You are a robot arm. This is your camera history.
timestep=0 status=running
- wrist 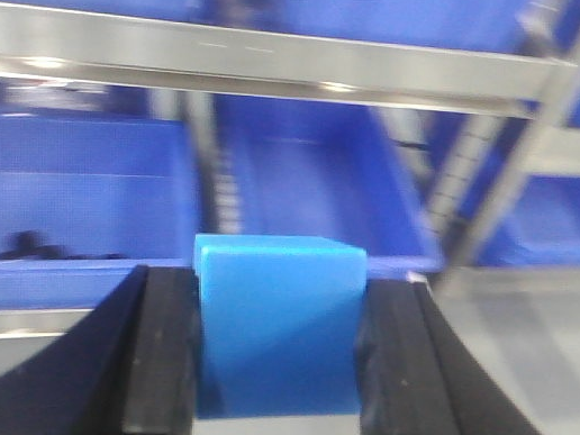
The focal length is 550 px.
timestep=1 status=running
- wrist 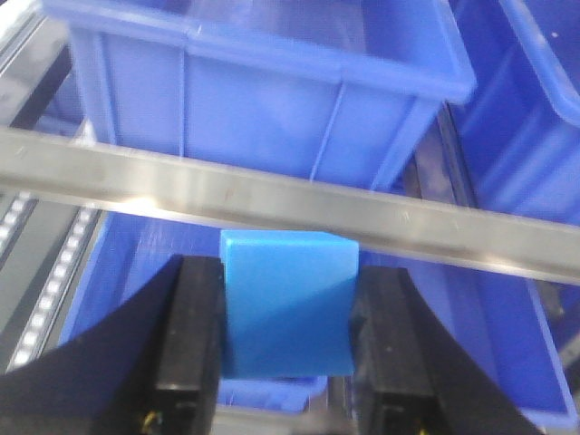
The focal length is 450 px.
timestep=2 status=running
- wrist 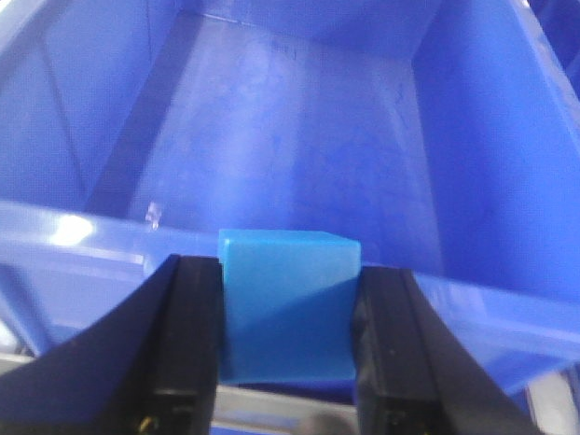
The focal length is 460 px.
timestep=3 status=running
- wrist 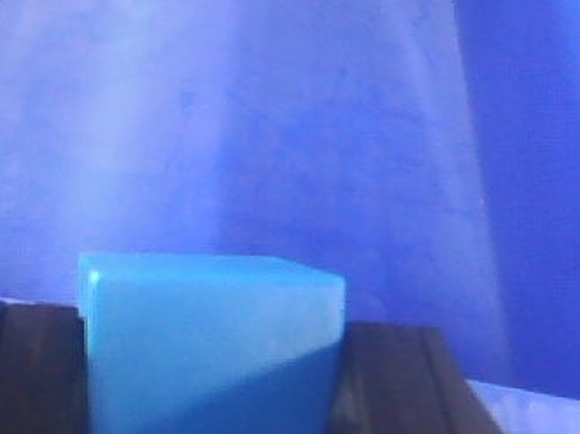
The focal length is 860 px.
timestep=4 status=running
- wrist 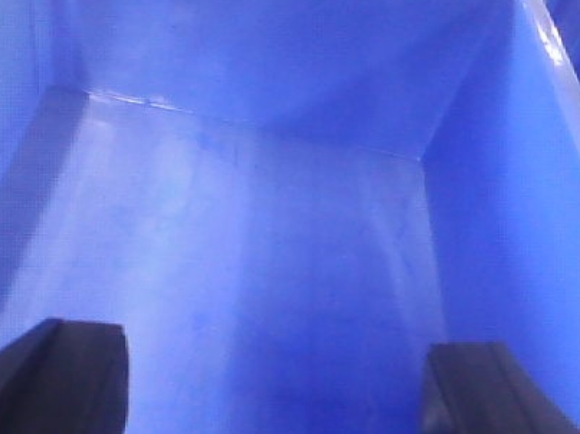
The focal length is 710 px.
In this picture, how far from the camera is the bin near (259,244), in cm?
49.0
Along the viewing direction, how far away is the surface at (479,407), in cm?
9.6
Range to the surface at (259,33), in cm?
50.8
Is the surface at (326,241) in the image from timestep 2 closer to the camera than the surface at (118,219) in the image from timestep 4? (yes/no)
Yes
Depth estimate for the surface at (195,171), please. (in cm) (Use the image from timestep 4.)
52.2
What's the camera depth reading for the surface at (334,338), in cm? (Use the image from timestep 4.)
45.1
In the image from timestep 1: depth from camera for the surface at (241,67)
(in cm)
37.9
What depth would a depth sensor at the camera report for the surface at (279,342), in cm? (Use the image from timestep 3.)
10.7
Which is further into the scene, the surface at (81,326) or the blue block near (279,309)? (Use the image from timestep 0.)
blue block near (279,309)
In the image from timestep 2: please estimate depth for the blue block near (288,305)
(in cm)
11.1
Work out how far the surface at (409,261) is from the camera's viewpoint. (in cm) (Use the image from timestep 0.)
106.7
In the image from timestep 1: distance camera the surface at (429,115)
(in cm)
42.2
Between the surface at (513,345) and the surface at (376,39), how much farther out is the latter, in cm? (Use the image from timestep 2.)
38.1
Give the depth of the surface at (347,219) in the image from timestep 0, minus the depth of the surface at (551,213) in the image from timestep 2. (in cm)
97.9
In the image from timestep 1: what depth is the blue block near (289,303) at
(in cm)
11.5
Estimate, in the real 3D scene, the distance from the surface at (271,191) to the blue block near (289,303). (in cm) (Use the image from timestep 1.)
35.0
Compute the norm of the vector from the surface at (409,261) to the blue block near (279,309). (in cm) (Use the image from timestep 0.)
98.3
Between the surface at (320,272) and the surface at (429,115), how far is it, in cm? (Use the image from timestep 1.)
34.8
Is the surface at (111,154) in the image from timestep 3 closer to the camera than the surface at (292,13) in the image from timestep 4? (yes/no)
Yes
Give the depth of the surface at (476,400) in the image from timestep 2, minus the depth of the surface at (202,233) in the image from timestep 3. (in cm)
-33.7
